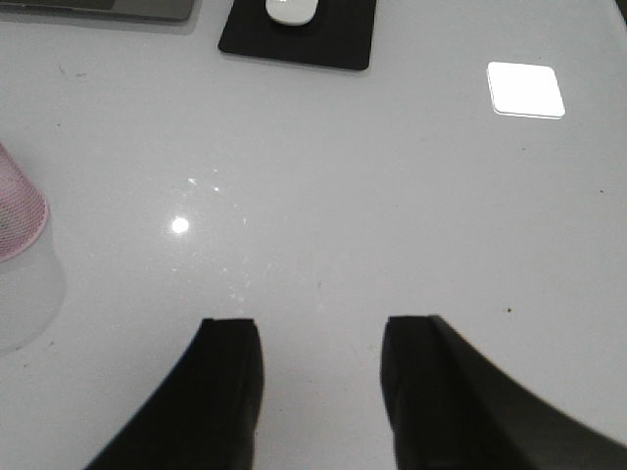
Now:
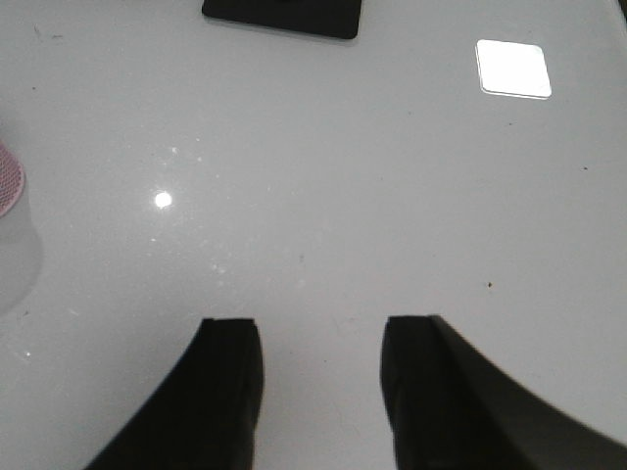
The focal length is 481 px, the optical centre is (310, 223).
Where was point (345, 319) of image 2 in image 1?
[364, 346]
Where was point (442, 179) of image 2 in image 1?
[458, 203]
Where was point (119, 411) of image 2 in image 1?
hidden
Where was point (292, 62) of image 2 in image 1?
[306, 92]
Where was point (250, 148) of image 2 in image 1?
[266, 177]
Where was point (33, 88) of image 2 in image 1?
[58, 125]
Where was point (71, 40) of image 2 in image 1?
[93, 78]
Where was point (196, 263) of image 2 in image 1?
[215, 292]
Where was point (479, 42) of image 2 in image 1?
[490, 64]
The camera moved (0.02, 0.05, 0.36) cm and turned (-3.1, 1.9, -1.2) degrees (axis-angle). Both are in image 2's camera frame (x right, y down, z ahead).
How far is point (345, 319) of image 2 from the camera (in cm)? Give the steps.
In image 1: (364, 346)
Lens distortion: small
With the camera's turn undone = (364, 346) rotated by (3.1, -1.9, 1.2) degrees = (345, 319)
Shift in x = 345 - 345 = 0 px, too small to triangulate
Depth: about 36.1 cm
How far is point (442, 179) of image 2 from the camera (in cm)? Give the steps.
In image 1: (458, 203)
Lens distortion: small
With the camera's turn undone = (458, 203) rotated by (3.1, -1.9, 1.2) degrees = (442, 180)
Shift in y = 180 - 179 = 1 px, too small to triangulate
Depth: about 43.0 cm
